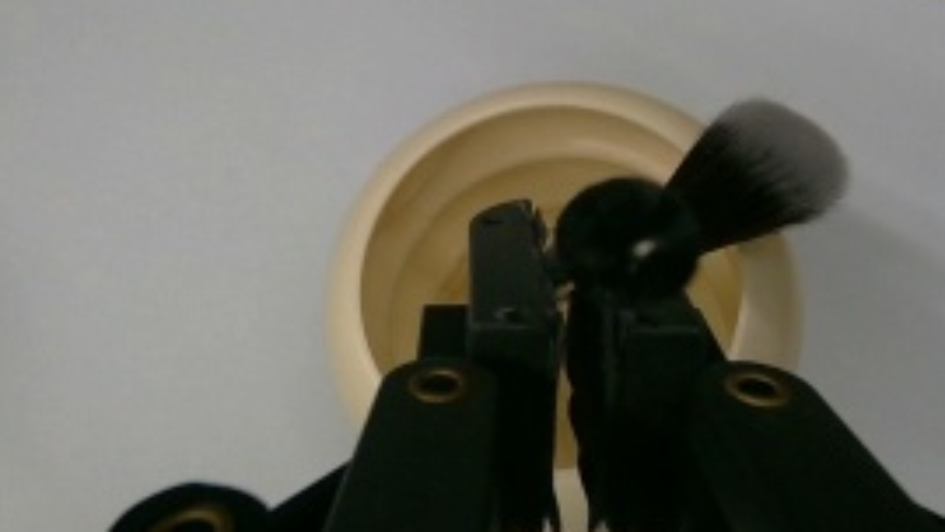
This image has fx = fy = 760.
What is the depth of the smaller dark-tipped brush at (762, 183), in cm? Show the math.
Real span: about 2.2 cm
Endpoints: (721, 113), (786, 224)
Apparent span = sqrt((786 - 721)^2 + (224 - 113)^2) = 129 px
Distance from the camera = focal length * real span / apparent span = 760 * 2.2 / 129 = 13.0 cm
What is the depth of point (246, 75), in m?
0.318
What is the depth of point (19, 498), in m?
0.266
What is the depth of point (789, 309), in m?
0.147
